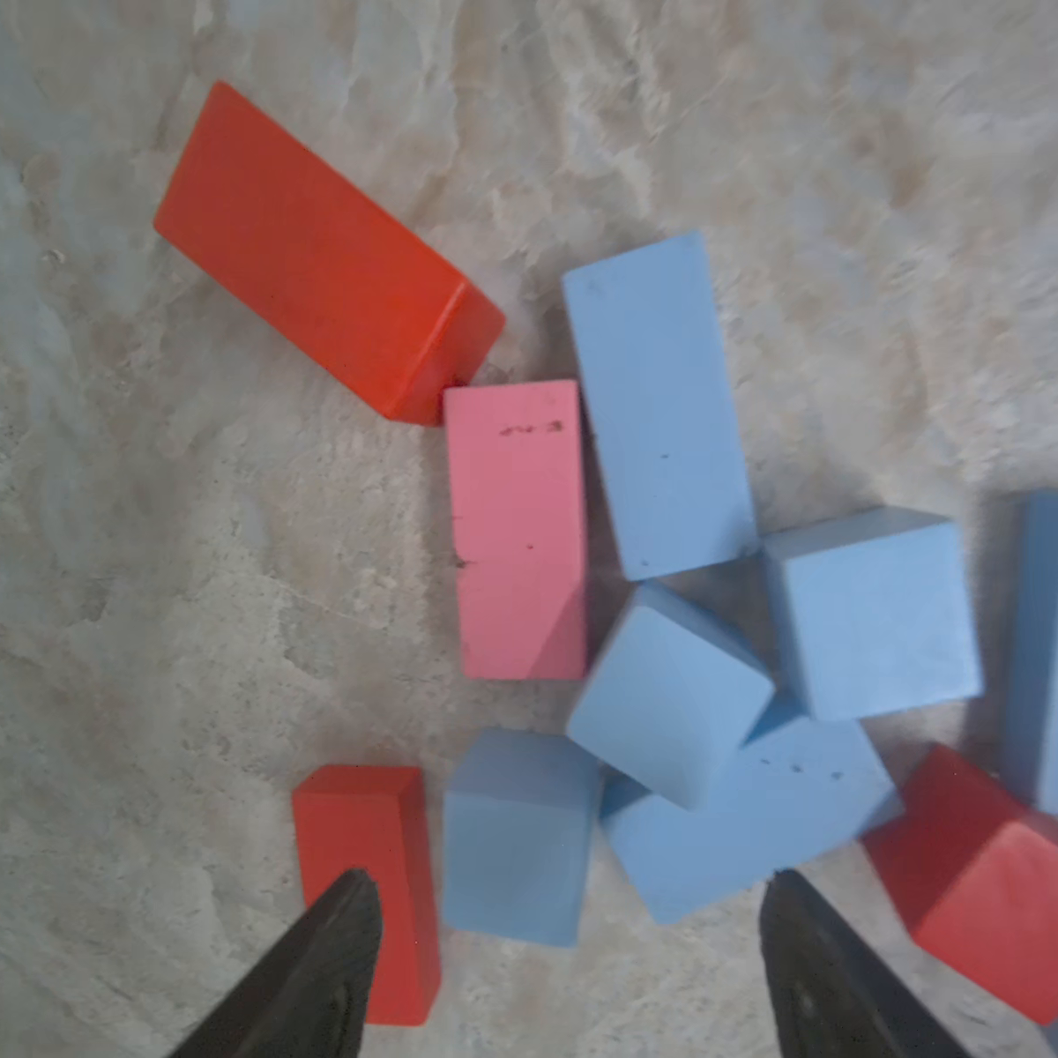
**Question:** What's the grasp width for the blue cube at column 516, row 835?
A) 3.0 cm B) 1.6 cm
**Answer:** A)

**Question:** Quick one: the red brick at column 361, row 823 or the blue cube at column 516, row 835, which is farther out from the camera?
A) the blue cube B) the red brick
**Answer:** B)

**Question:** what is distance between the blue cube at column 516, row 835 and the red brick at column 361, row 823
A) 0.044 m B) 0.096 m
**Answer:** A)

